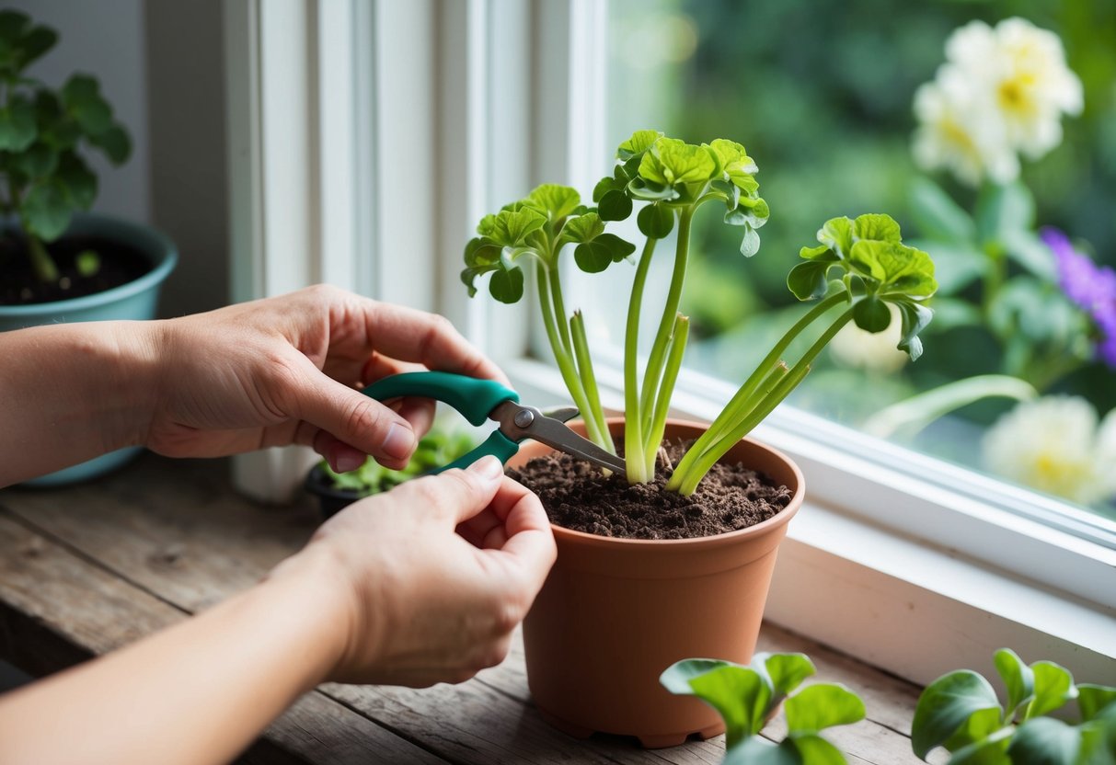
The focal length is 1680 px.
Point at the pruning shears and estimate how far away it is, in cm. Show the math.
Pixel: (494, 409)
Opposite edges: (383, 378), (622, 461)
Span in the image = √((622 − 383)² + (461 − 378)²) = 253 px
True span ≈ 11.9 cm
Distance = focal length × true span / span in the image = 1680 × 11.9 / 253 = 79.0 cm
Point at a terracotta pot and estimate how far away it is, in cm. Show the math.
Pixel: (650, 614)
Opposite edges: (549, 722), (790, 462)
Span in the image = √((790 − 549)² + (722 − 462)²) = 355 px
True span ≈ 15.6 cm
Distance = focal length × true span / span in the image = 1680 × 15.6 / 355 = 73.8 cm
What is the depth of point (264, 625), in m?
0.628
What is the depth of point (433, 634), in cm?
66.6
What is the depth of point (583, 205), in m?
0.753
